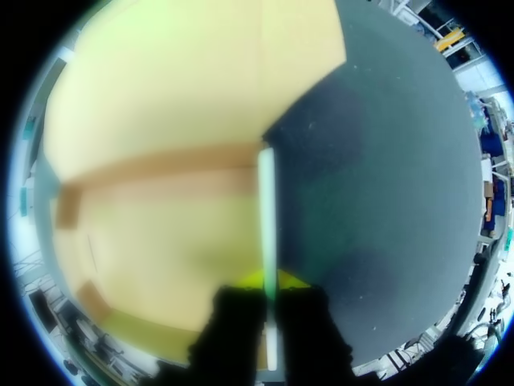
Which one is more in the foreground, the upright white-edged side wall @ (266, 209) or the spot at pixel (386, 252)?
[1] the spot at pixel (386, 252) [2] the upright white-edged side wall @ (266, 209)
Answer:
[2] the upright white-edged side wall @ (266, 209)
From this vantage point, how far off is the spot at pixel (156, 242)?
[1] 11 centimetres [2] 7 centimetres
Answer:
[1] 11 centimetres
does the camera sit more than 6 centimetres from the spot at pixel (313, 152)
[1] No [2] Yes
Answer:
[2] Yes
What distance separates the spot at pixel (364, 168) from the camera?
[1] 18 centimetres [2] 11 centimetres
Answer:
[2] 11 centimetres
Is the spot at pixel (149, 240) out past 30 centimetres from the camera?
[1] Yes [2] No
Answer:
[2] No
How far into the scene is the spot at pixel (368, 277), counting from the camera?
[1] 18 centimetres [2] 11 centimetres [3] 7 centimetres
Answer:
[2] 11 centimetres
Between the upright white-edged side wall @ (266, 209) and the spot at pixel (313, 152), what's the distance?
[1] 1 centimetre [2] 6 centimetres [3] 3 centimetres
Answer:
[2] 6 centimetres
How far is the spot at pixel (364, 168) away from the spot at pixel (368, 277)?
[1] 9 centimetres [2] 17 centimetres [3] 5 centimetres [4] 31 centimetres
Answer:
[1] 9 centimetres
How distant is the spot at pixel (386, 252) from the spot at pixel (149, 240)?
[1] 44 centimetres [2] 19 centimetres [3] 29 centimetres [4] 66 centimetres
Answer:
[2] 19 centimetres
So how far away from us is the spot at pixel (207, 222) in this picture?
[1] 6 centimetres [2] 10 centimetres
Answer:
[2] 10 centimetres
